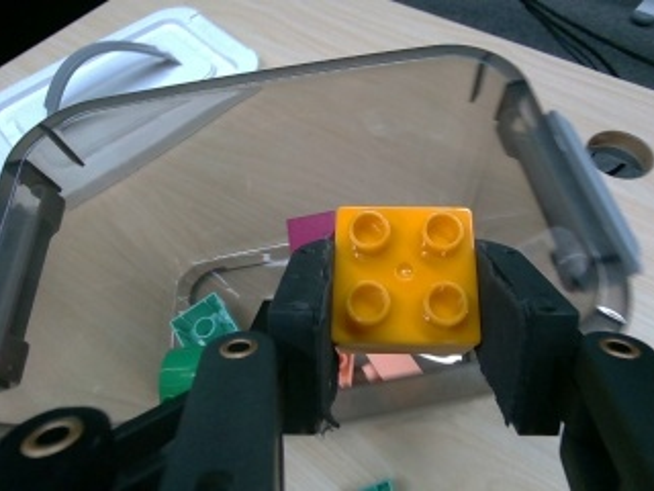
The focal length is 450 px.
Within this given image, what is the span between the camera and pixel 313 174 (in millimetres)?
275

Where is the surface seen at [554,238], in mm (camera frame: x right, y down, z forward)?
(92, -3, 172)

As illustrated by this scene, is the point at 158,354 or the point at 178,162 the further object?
the point at 158,354

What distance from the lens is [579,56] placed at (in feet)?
4.21

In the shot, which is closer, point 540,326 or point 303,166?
point 540,326

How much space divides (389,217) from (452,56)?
143 mm

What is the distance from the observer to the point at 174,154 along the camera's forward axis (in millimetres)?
248

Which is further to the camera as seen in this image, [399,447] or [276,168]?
[276,168]

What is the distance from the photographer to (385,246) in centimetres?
9.7

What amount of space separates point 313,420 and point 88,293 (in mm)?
227

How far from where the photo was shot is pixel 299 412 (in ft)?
0.25

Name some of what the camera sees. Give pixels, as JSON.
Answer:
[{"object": "clear plastic bin", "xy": [25, 246]}]

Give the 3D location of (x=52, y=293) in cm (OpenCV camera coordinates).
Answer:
(-12.7, 2.2, 21.6)

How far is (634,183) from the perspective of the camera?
0.31m

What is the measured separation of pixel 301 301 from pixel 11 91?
0.49m

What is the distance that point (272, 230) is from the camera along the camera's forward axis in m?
0.32

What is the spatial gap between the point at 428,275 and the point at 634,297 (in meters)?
0.24

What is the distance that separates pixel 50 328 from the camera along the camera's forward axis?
0.21m
